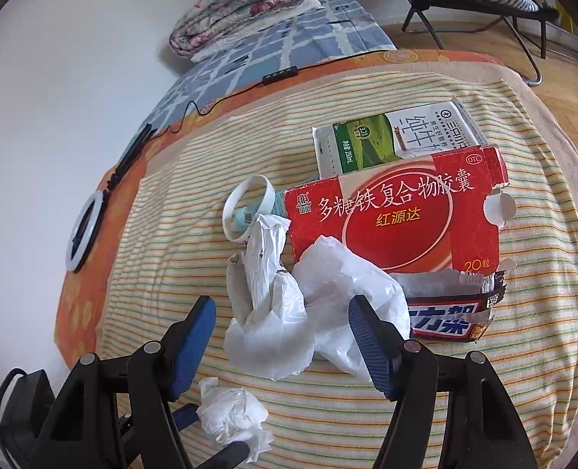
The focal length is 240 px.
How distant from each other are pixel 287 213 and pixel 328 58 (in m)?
0.410

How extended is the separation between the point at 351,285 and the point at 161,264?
223 millimetres

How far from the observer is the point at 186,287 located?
221 mm

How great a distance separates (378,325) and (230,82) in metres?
0.657

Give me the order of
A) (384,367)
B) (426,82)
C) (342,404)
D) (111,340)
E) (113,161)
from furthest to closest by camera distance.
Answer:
(113,161) → (111,340) → (426,82) → (342,404) → (384,367)

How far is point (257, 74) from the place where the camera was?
482 millimetres

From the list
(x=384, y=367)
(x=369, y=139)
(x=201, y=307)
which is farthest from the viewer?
(x=369, y=139)

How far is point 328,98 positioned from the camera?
0.816ft

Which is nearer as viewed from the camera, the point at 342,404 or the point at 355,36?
the point at 342,404

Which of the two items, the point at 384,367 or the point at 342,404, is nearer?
the point at 384,367

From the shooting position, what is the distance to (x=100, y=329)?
10.36 inches

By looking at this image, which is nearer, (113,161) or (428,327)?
(428,327)

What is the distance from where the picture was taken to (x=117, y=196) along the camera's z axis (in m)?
0.477

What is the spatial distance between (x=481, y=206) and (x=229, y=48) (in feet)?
3.771

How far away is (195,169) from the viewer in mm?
300

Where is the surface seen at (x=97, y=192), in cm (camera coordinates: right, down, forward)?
(-53.4, -12.1, 51.2)

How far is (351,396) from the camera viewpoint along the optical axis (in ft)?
0.411

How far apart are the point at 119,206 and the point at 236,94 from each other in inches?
13.85

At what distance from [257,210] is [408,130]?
0.137 m

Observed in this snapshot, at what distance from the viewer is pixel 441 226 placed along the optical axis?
117 millimetres

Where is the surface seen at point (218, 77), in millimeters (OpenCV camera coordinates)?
(-216, -488, 611)

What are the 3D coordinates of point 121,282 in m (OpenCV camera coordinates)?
(-0.241, 0.070, 0.282)

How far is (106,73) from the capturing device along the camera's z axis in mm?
624
